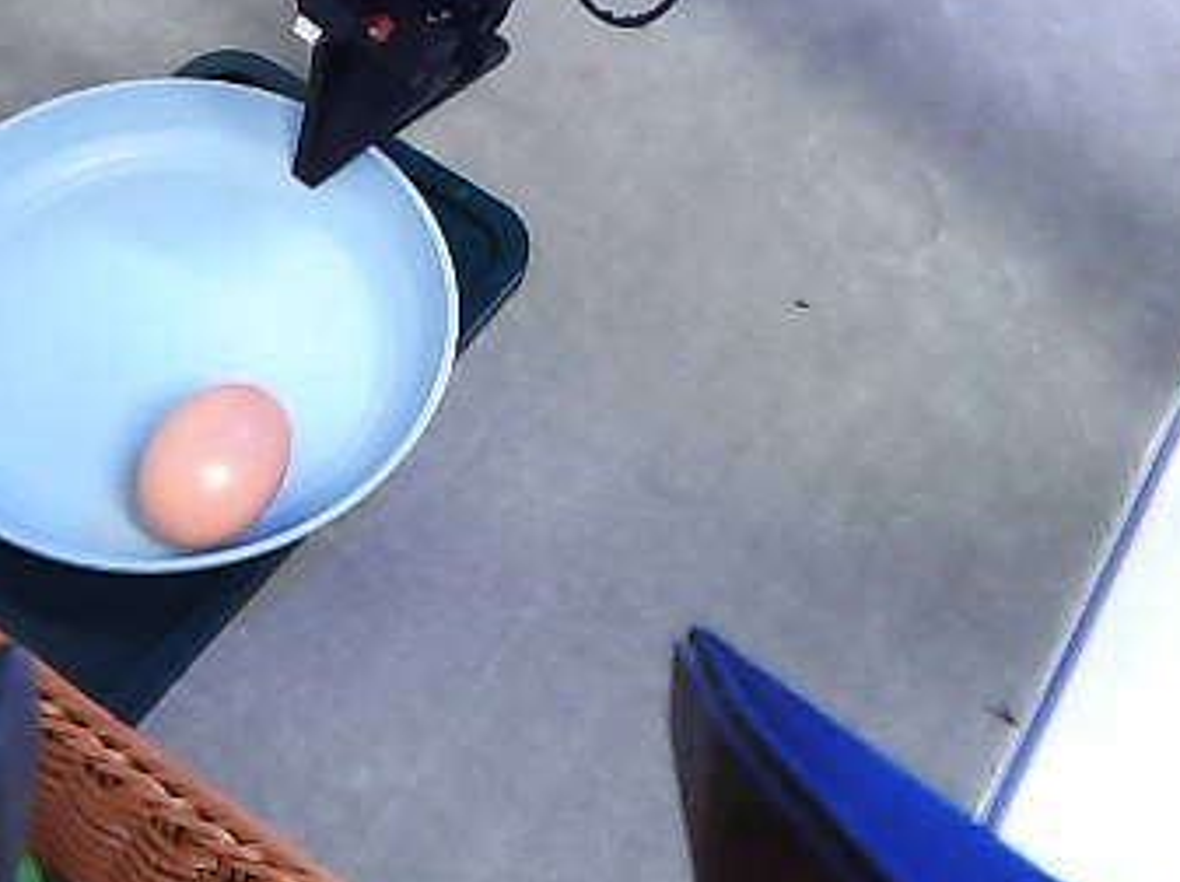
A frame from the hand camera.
What gripper opening do I need for the egg @ (x=211, y=463)? Give it in centimetres.
4.8 cm.
What depth would a depth sensor at the camera report for the egg @ (x=211, y=463)? Give it in centimetres.
51.1 cm.
